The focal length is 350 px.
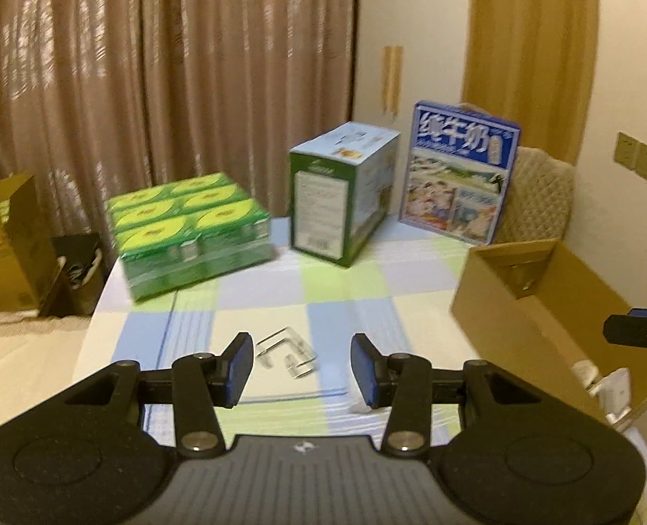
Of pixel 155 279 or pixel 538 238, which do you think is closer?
pixel 155 279

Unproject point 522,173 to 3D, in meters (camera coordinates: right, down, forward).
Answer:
(0.521, -0.227, 0.794)

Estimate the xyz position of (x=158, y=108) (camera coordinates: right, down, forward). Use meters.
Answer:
(-0.653, -0.617, 1.196)

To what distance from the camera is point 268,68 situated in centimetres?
129.0

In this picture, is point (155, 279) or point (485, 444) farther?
point (155, 279)

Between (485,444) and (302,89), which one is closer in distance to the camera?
(485,444)

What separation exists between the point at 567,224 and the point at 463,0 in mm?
774

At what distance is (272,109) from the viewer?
1385mm

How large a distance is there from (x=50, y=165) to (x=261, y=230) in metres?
1.38

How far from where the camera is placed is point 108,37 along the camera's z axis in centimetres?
102.8

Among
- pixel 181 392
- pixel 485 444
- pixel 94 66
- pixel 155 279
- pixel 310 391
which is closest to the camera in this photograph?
pixel 485 444

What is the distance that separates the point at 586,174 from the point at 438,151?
61.3 centimetres

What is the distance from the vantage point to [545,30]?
62.2cm

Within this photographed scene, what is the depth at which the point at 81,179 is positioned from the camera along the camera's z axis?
1.35 m

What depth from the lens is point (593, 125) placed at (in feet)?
2.57

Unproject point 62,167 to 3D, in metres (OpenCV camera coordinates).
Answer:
(-1.205, -0.440, 1.262)

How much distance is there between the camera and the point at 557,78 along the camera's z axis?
70.9 cm

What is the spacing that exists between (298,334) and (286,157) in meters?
1.15

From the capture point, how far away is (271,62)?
1.27m

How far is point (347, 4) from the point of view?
1169 millimetres

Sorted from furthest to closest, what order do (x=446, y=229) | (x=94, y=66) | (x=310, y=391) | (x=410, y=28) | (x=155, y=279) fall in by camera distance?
(x=94, y=66) > (x=410, y=28) > (x=446, y=229) > (x=155, y=279) > (x=310, y=391)

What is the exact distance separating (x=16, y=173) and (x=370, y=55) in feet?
5.64

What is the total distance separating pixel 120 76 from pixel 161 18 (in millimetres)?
316
